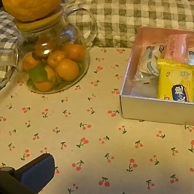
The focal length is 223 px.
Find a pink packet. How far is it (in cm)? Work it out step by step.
Position in the image: (175, 46)
Edges: (165, 48), (186, 48)
Size in the image = 186 - 165 = 21 px
Physical size ≈ 3.6 cm
Depth = focal length · physical size / size in the image = 223 · 3.6 / 21 = 38.2 cm
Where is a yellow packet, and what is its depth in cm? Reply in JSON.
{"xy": [175, 83], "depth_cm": 31.7}
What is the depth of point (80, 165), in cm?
27.8
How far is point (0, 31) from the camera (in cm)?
41.8
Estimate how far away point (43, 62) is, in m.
0.354
